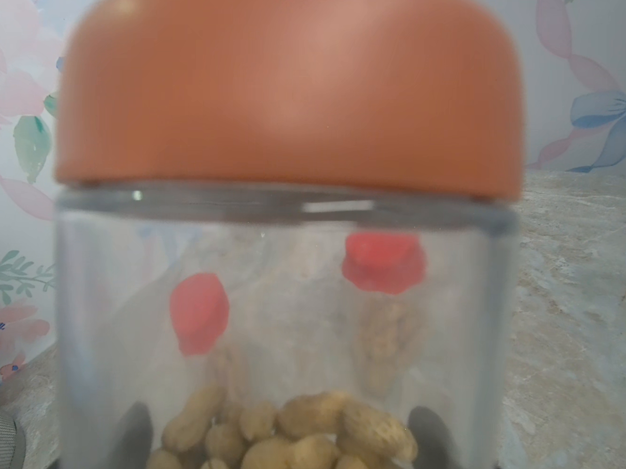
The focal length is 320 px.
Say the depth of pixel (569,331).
Approximately 326 millimetres.
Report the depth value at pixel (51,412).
Approximately 348 millimetres.
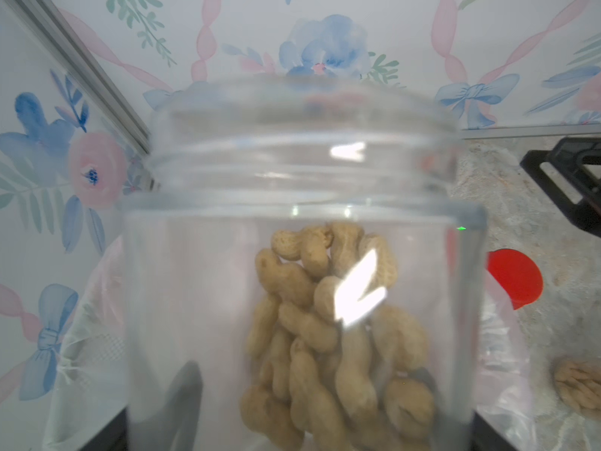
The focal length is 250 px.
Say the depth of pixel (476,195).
Approximately 487 millimetres.
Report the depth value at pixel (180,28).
Approximately 390 millimetres.
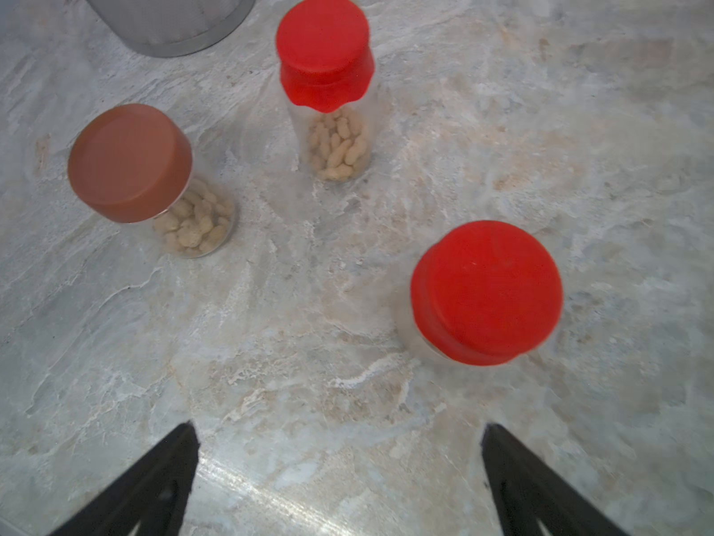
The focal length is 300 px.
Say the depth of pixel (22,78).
Approximately 386 millimetres.
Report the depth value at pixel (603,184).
Approximately 306 millimetres.
